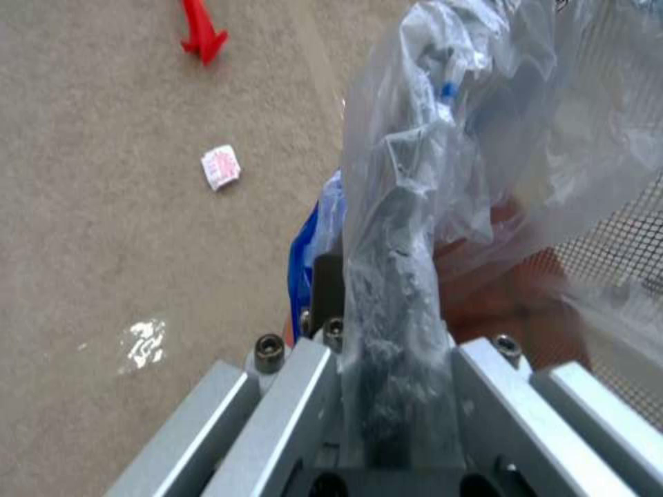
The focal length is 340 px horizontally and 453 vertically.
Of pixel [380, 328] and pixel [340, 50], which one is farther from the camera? I think pixel [340, 50].
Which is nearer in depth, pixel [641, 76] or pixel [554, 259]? Pixel [641, 76], it seems.
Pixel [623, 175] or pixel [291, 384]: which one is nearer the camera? Pretty sure it's pixel [291, 384].
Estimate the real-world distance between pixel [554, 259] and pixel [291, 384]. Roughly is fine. Straight line: 189 millimeters.
